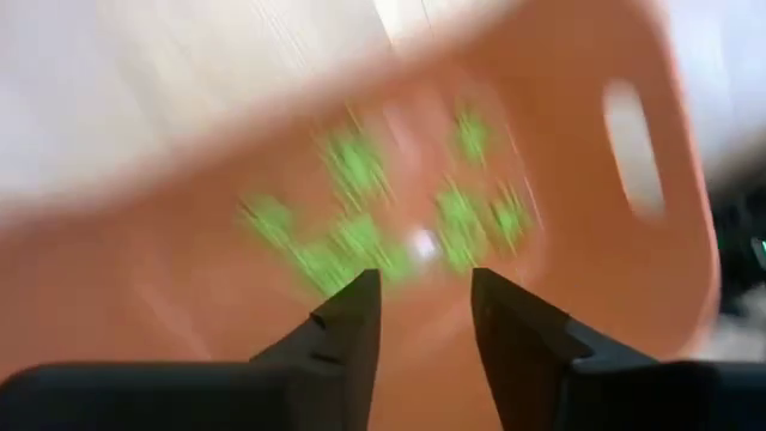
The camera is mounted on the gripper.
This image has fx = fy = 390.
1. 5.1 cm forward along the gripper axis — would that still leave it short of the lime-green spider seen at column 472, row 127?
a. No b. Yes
b. Yes
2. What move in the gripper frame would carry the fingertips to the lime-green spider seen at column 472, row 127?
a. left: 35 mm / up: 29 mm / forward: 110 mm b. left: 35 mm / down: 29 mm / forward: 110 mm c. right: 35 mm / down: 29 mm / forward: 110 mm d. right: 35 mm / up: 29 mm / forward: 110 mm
d. right: 35 mm / up: 29 mm / forward: 110 mm
